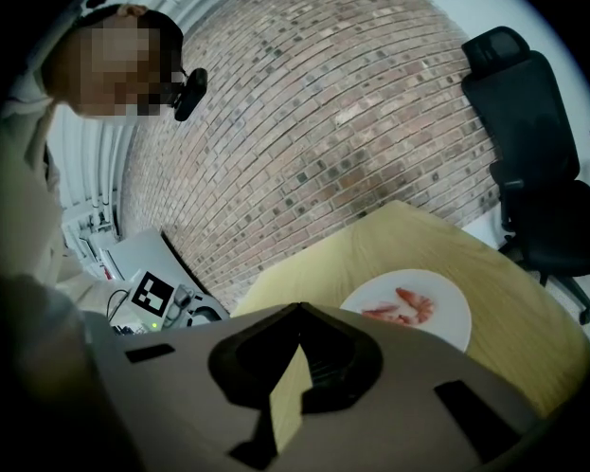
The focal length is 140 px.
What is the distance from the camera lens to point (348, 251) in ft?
1.076

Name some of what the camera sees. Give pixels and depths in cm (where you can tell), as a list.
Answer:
- brick wall [306,118]: 49.8 cm
- black office chair [530,98]

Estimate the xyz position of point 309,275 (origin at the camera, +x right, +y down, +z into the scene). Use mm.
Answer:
(36, 99, 350)

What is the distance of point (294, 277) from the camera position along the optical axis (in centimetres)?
39.6

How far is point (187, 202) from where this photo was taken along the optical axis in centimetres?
87.2

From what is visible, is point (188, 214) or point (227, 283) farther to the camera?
point (227, 283)

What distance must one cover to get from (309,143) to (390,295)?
0.619m

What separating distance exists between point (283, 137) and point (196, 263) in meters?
1.224

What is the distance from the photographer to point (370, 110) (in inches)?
16.30

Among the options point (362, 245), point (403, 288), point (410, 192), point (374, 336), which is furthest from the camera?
point (410, 192)

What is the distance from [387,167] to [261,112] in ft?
2.033

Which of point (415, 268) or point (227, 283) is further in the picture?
point (227, 283)

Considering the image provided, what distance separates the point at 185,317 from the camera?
19.8cm

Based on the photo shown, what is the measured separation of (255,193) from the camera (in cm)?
71.1

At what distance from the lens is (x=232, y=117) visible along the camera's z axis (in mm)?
559

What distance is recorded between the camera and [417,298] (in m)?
0.122

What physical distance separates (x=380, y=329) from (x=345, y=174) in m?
0.615

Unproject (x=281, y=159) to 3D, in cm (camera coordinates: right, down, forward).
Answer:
(-6.3, -35.1, 60.4)
